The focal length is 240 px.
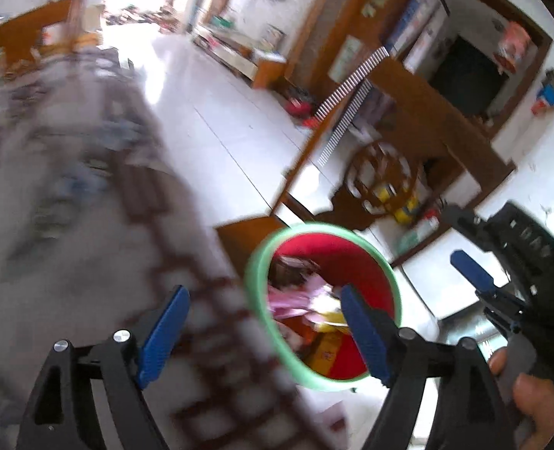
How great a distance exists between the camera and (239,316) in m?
0.16

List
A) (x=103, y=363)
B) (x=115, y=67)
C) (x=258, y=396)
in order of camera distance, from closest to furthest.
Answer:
(x=103, y=363), (x=258, y=396), (x=115, y=67)

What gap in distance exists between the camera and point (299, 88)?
6.716ft

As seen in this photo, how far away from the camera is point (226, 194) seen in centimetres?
124.1

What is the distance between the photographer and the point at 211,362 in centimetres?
13.4

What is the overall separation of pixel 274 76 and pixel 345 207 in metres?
2.29

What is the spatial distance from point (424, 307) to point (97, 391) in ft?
5.61

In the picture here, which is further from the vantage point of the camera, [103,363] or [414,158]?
[414,158]

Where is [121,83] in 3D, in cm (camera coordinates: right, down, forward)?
(-26.5, -24.7, 28.7)

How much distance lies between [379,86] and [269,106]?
1.87m

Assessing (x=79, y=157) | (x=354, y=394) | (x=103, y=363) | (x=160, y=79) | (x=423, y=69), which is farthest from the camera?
(x=423, y=69)

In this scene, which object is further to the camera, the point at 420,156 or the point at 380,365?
the point at 420,156

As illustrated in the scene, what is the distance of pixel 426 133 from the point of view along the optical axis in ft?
1.29

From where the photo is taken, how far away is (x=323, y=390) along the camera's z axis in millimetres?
214

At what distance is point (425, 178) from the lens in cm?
223.5

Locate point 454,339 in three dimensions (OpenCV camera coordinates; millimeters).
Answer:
(1165, 736, 1077)

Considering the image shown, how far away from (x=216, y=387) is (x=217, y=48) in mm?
3374

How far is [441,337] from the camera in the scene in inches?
45.96

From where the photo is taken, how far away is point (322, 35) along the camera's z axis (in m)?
1.70

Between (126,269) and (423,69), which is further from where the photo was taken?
(423,69)

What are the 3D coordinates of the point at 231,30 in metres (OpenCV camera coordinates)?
(-0.613, -2.823, 2.503)

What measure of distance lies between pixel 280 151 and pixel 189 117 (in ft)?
2.40

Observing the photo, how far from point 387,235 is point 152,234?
1668mm
